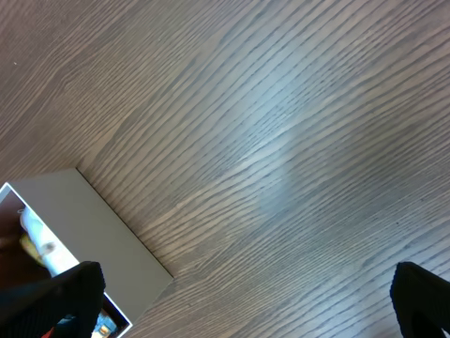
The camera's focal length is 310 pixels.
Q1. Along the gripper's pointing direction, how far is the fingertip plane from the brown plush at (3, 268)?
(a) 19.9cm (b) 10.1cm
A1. a

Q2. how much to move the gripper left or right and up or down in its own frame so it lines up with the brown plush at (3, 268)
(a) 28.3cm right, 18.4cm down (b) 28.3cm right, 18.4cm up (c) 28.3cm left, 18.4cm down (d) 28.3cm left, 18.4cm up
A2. c

